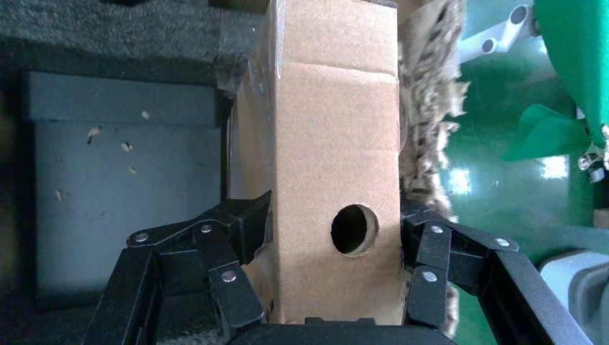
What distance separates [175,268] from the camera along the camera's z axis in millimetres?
103

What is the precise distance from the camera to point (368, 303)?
12.0cm

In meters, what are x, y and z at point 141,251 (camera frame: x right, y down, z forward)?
(-0.051, 0.023, 0.096)

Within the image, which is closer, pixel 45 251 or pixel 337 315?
pixel 337 315

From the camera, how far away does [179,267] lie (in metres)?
0.103

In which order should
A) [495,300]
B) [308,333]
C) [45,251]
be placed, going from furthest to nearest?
[45,251], [495,300], [308,333]

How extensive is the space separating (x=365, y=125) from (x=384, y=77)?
2.1 centimetres

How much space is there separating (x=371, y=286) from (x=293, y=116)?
0.233 feet

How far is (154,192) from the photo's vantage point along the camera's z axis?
32.4cm

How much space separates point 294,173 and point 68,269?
30.7cm

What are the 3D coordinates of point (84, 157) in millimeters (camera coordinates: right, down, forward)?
(-214, -18, 299)

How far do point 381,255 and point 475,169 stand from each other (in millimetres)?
353

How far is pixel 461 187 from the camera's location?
40.8 centimetres

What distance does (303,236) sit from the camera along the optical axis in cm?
11.4

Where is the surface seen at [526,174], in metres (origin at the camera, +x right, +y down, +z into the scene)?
(0.315, -0.003, 0.445)

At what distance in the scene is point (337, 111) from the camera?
118 mm

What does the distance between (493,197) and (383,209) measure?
1.249ft

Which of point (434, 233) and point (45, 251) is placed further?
point (45, 251)

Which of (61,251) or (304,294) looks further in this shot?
(61,251)

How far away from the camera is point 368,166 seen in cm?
12.1

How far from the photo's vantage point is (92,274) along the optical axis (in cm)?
30.7

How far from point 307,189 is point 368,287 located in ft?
0.147

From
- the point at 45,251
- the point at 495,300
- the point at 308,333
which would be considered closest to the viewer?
the point at 308,333
